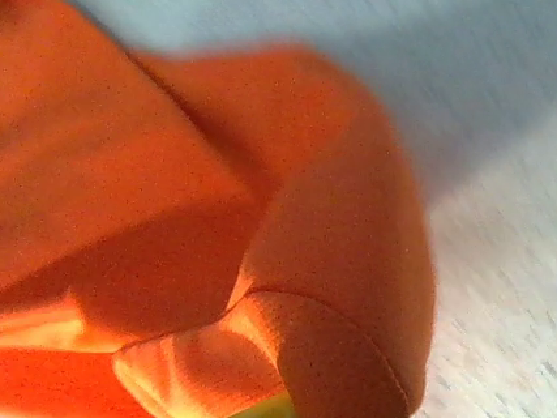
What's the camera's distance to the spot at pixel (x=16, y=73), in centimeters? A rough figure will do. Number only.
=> 45
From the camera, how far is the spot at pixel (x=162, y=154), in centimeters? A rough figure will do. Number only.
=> 34
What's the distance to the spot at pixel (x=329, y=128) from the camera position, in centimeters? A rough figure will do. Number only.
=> 28
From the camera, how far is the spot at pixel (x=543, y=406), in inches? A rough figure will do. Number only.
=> 9
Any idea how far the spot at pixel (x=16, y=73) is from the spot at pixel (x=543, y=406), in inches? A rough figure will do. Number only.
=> 18
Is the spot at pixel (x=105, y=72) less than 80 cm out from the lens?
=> Yes
